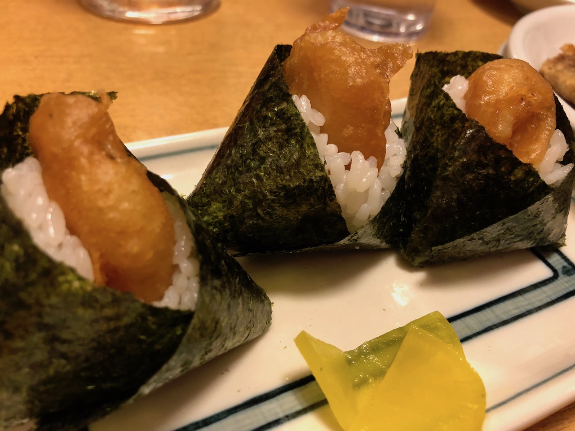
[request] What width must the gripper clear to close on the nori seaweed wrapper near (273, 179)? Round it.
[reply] About 5 cm.
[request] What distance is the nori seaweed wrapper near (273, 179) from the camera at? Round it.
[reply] About 19 cm.
